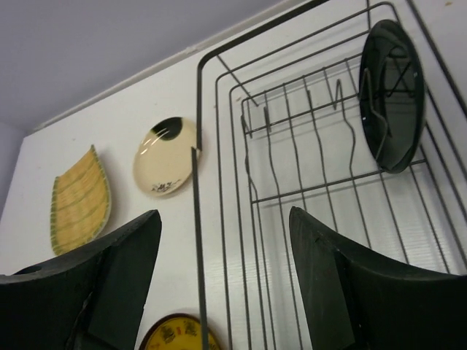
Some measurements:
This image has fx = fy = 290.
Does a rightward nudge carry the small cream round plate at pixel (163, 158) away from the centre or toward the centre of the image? toward the centre
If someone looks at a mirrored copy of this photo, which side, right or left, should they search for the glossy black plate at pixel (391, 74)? left
